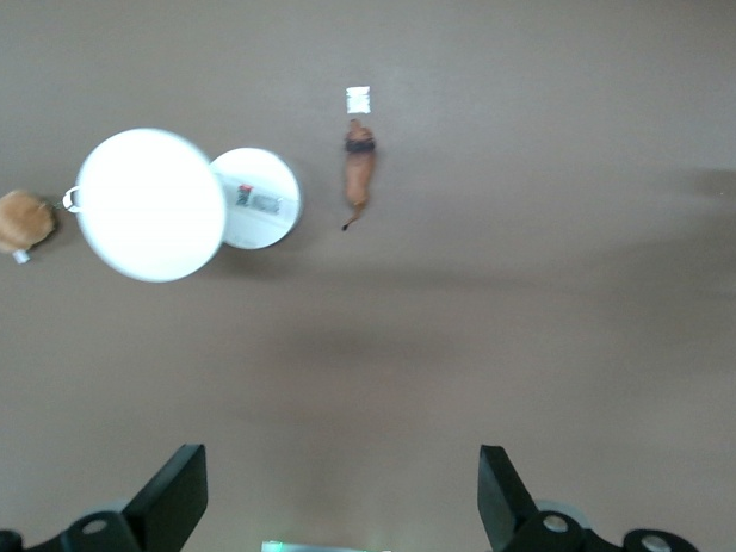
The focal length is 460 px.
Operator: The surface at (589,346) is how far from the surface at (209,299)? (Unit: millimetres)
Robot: About 508 millimetres
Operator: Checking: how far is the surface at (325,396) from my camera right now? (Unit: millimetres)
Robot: About 633 millimetres
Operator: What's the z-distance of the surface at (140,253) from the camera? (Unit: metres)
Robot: About 0.366 metres
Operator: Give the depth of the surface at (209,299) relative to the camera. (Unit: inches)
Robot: About 23.8 inches
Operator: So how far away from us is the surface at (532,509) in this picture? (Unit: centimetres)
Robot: About 11.4 centimetres
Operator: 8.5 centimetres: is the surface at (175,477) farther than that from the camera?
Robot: Yes
